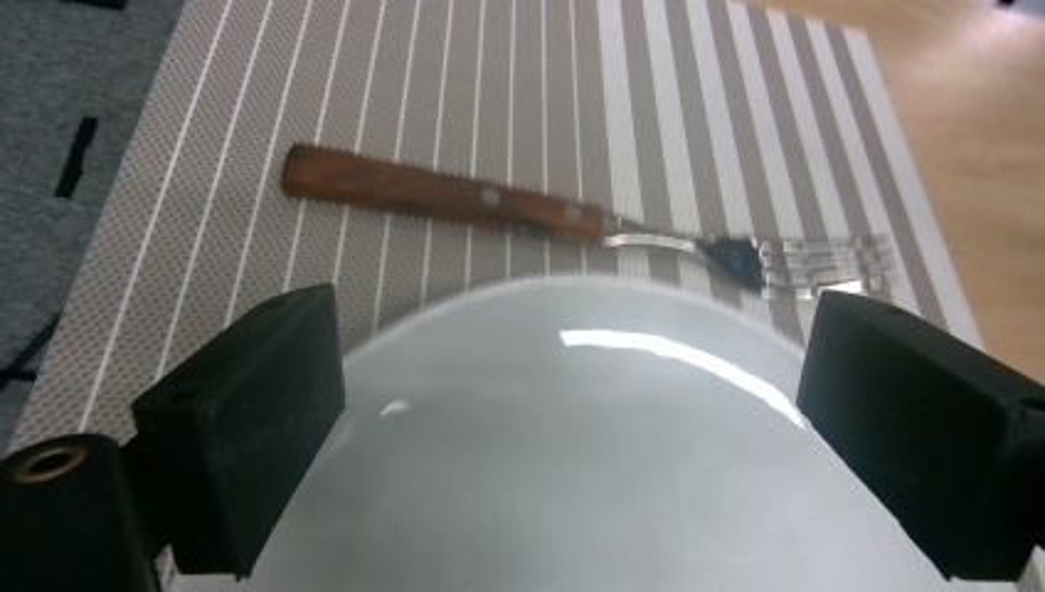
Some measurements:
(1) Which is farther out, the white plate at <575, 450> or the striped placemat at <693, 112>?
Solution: The striped placemat.
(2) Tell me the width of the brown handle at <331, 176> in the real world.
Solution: Approximately 0.5 in.
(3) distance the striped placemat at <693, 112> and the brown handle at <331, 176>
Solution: Approximately 5.7 in.
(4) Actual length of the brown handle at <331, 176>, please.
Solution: Approximately 4.0 in.
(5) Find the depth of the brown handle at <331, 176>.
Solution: Approximately 6.5 in.
